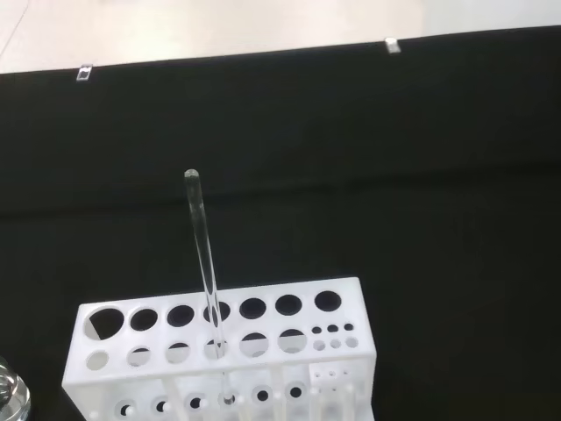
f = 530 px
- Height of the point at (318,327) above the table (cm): 8.1
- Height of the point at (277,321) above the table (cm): 8.6
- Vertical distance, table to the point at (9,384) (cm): 3.2
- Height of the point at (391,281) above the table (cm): 0.0
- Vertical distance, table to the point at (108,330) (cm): 7.4
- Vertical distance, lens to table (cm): 43.4
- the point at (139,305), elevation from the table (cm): 8.4
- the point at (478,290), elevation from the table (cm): 0.0
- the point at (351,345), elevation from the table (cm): 8.6
